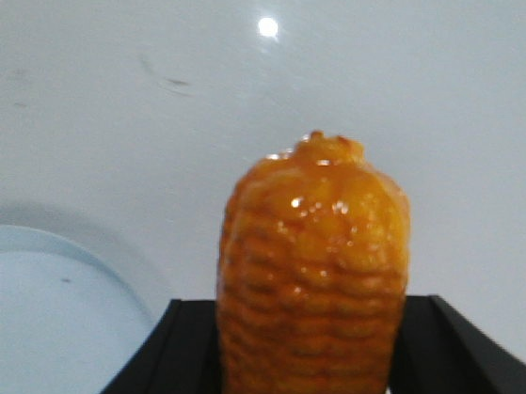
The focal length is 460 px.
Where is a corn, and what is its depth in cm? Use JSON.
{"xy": [312, 267], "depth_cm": 8.6}
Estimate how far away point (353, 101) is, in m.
0.258
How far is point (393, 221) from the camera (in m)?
0.210
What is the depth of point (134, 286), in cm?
24.7
